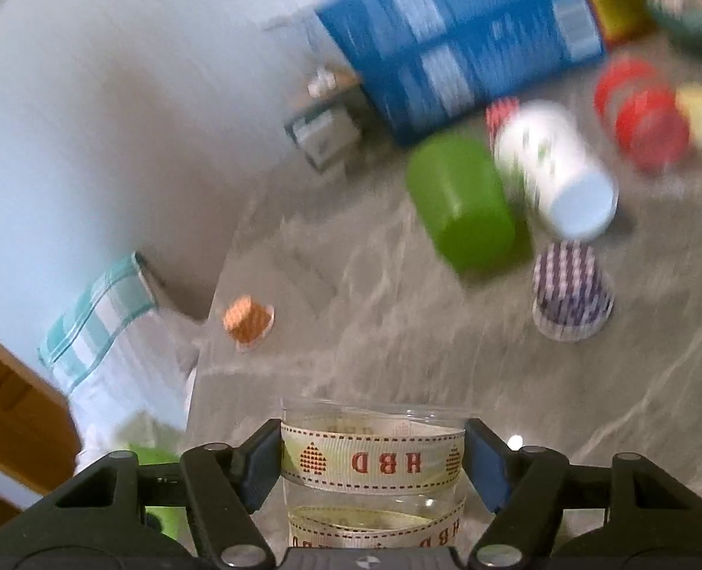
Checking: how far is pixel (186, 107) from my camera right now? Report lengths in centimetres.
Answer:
70
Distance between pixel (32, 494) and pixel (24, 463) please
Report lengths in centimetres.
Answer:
19
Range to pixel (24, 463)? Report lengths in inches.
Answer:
46
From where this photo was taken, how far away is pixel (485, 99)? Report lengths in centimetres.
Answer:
48
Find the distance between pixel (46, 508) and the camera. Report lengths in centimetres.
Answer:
5
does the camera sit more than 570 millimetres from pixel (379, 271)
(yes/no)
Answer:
No
